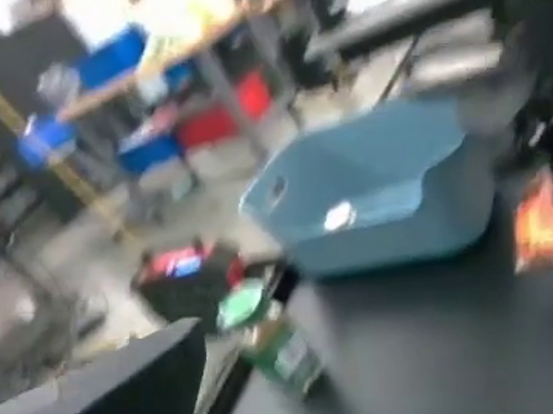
- Left or right of the gripper: the green-capped jar at (270, 340)?
- Left
- in the cam frame, jaws up or down toward the green-capped jar at (270, 340)
- Down
- Compute the distance along the gripper's forward axis from the finger tips to the green-capped jar at (270, 340).
- 0.284 m
